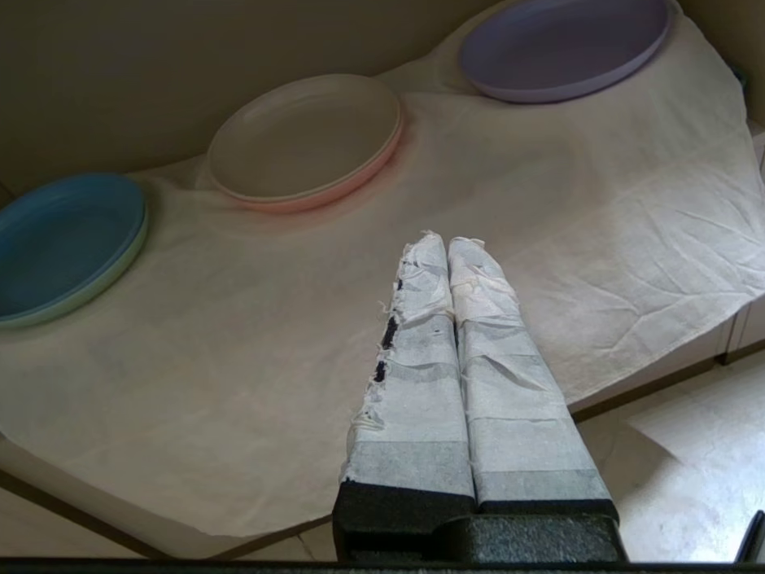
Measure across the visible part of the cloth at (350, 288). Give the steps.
True size ≈ 71.5 cm
Edge pixels: (14, 441), (744, 110)
Size in the image = √((744 - 14)² + (441 - 110)²) = 802 px
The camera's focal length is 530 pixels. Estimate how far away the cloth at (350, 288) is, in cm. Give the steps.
Depth = focal length × true size / size in the image = 530 × 71.5 / 802 = 47.3 cm
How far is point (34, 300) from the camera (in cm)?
48.5
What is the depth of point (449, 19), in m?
0.673
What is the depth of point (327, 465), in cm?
45.7
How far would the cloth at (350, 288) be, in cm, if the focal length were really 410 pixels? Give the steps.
Depth = focal length × true size / size in the image = 410 × 71.5 / 802 = 36.6 cm
